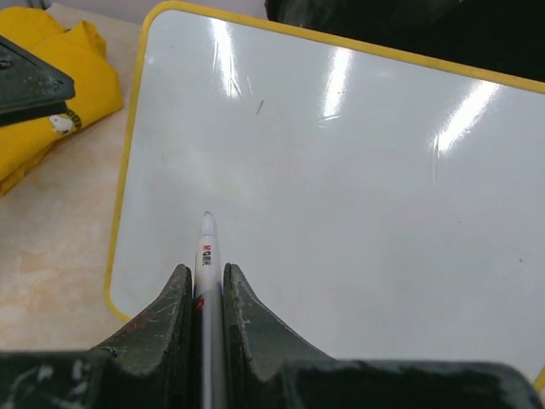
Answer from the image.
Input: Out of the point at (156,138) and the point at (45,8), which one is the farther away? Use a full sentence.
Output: Between the point at (156,138) and the point at (45,8), the more distant from the lens is the point at (45,8).
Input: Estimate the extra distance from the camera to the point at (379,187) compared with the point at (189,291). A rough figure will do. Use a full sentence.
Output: The point at (379,187) sits deeper in the scene than the point at (189,291), by 18 cm.
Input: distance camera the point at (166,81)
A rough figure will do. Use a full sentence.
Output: Measured from the camera, the point at (166,81) is 31 cm away.
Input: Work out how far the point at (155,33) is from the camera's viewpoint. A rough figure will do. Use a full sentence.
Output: Relative to the camera, the point at (155,33) sits at a depth of 30 cm.
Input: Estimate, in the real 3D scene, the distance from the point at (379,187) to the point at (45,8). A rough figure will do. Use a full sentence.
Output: The point at (379,187) and the point at (45,8) are 77 cm apart.
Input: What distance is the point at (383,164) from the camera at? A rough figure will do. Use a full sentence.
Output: Seen from the camera, the point at (383,164) lies at a depth of 29 cm.
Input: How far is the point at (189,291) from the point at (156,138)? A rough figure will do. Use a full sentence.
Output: Between the point at (189,291) and the point at (156,138), the distance is 23 cm.
